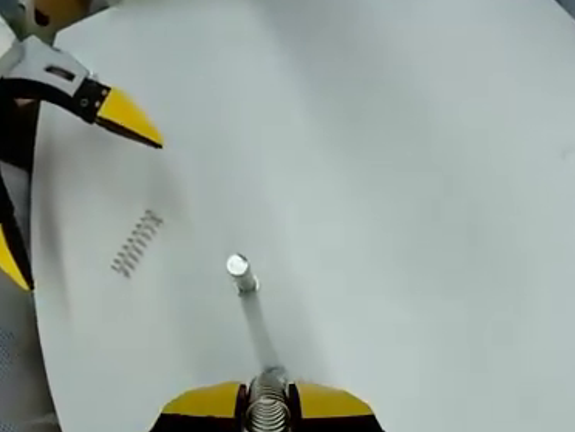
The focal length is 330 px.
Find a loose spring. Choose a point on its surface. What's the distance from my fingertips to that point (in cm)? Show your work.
Where the fingertips would meet: pixel (266, 390), depth ≈ 12.5 cm
Loose spring: pixel (138, 243), depth ≈ 23.9 cm
Forward = object depth − fingertip depth = 23.9 − 12.5 = 11.4 cm
Right of the fingertips ≈ -9.4 cm
Down from the fingertips ≈ -6.0 cm
Total distance = √(forward² + right² + down²) = √(11.4² + (-9.4)² + (-6.0)²) = 15.9 cm
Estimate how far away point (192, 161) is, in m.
0.26
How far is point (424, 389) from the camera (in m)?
0.19
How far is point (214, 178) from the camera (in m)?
0.26
